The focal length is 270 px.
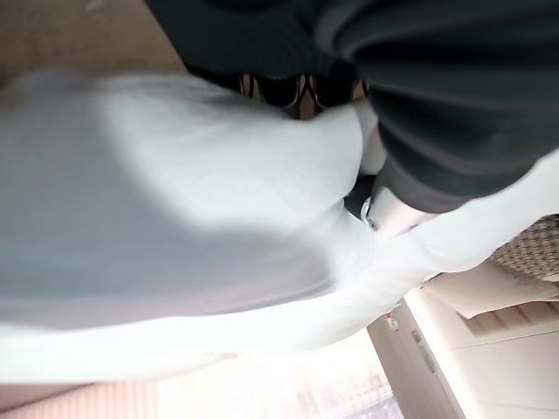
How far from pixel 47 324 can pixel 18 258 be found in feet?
0.237

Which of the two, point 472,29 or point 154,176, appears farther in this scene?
point 154,176

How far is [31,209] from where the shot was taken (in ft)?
0.301

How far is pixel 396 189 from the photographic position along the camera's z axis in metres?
0.108

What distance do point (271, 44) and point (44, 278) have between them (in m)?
0.115

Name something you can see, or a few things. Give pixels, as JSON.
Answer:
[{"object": "pillow cloth", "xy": [175, 192]}]

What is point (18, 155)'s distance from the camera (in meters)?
0.090

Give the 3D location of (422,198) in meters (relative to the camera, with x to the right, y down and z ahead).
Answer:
(0.050, -0.010, 0.101)

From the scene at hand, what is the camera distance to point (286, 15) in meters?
0.087

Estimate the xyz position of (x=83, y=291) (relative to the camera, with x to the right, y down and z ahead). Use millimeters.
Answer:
(-78, 25, 106)

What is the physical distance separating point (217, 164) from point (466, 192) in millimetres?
91

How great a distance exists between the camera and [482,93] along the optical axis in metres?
0.056

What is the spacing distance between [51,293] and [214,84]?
0.102 meters

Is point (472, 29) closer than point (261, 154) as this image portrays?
Yes

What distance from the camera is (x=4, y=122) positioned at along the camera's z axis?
3.54 inches

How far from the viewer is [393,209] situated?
0.381 ft

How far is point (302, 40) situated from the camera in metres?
0.095

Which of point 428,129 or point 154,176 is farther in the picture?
point 154,176
